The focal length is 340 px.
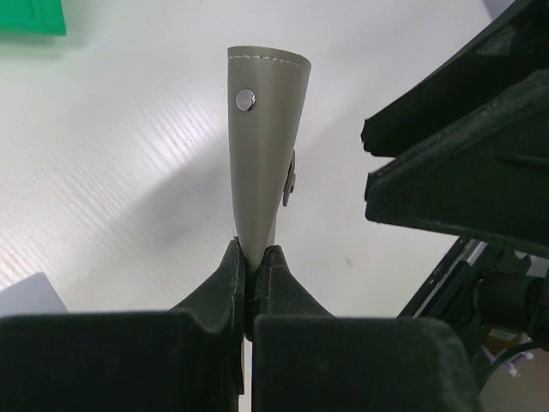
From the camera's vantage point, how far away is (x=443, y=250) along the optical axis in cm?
39.2

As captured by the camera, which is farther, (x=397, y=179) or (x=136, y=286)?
(x=136, y=286)

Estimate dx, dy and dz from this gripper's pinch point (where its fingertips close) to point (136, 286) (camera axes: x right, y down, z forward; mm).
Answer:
(-98, 38, 101)

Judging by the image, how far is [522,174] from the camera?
0.275ft

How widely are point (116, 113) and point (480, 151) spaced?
246 millimetres

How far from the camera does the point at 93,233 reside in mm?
239

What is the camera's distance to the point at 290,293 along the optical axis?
90 mm

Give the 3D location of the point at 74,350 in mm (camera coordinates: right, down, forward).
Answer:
(-19, 13, 32)

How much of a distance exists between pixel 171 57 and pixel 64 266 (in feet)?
0.582

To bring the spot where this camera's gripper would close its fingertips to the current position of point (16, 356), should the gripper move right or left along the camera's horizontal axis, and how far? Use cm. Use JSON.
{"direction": "left", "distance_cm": 1.8}

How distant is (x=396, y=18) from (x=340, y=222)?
24.7 centimetres

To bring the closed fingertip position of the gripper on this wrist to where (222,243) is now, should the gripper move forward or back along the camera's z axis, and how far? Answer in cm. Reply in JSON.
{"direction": "forward", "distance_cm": 13.0}

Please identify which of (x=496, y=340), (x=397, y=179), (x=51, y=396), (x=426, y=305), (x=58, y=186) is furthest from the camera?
(x=496, y=340)

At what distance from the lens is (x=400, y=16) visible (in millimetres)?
381

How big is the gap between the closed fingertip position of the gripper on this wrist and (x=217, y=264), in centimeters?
13.6

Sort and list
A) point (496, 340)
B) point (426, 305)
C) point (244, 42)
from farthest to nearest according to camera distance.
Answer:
point (496, 340), point (426, 305), point (244, 42)

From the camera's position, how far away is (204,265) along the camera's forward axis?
0.891 feet

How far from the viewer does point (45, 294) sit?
0.225m

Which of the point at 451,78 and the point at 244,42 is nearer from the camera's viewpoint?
the point at 451,78

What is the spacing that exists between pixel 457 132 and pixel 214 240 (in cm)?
21.9

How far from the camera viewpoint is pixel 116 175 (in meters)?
0.248

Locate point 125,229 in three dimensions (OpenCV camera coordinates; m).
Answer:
(-0.112, 0.014, 0.249)

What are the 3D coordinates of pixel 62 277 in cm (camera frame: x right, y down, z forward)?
(-14.8, 4.7, 23.0)

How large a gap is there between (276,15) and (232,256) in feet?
0.907

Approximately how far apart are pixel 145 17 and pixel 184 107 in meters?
0.075

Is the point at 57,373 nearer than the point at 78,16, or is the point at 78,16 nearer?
the point at 57,373

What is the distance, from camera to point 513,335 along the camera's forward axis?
407 mm
